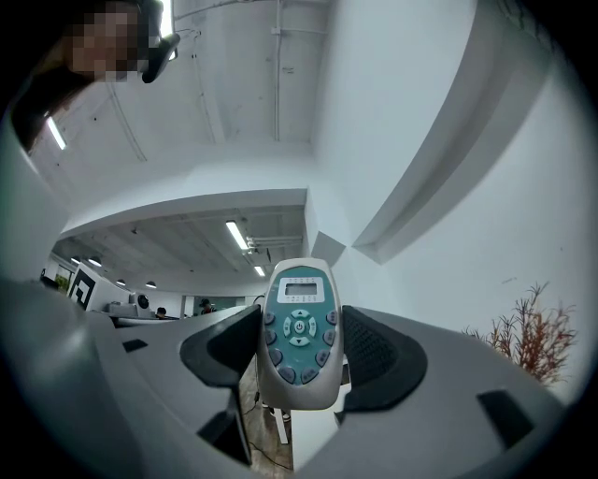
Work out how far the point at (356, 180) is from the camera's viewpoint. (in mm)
715 millimetres
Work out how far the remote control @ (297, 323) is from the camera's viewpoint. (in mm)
78 millimetres
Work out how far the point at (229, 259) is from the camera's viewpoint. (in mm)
4672 millimetres
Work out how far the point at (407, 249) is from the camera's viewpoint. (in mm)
573 millimetres
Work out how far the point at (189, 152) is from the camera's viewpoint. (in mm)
1581 millimetres
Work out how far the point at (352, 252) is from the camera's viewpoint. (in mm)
824 millimetres
